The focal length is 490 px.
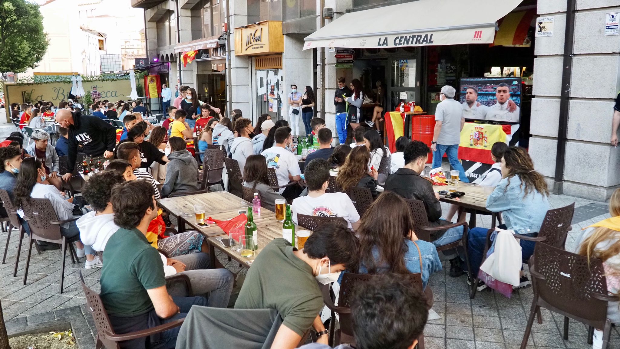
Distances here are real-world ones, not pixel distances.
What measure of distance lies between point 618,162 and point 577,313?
5112 mm

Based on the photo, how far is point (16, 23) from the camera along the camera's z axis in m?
28.6

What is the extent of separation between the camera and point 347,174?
5.22 m

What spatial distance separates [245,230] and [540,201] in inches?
98.2

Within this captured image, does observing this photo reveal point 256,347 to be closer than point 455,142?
Yes

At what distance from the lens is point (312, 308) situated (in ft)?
7.57

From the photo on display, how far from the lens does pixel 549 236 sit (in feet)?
13.2

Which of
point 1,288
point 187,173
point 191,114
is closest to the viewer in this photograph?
point 1,288

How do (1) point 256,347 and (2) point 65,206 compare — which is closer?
(1) point 256,347

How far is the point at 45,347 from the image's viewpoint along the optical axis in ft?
12.0

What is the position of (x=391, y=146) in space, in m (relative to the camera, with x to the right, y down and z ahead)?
(1.91, -0.65, 11.40)

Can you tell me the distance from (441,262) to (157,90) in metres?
25.2

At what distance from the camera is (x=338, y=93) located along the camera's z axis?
12375 mm

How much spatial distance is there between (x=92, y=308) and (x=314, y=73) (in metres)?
13.3

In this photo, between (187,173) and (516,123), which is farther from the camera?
(516,123)

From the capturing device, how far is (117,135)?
10273 mm

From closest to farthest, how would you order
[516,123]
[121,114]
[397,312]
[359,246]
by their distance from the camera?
[397,312]
[359,246]
[516,123]
[121,114]

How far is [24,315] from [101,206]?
4.53 feet

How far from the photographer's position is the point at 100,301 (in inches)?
100

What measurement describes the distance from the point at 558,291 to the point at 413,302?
1.86 metres

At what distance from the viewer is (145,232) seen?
3.15 meters

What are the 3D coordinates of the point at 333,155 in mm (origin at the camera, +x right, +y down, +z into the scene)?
(301, -242, 6344)

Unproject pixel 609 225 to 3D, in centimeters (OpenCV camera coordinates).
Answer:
(189, 32, 308)
